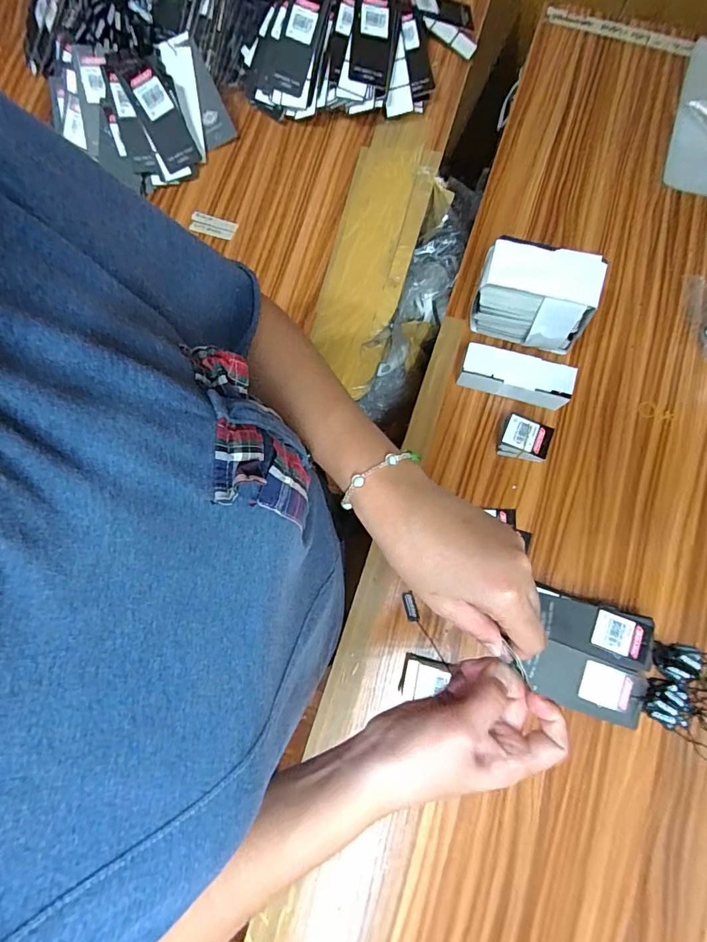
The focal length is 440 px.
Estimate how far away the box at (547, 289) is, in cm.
49.2
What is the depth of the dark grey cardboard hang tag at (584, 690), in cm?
44.1
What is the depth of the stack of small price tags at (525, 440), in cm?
50.2
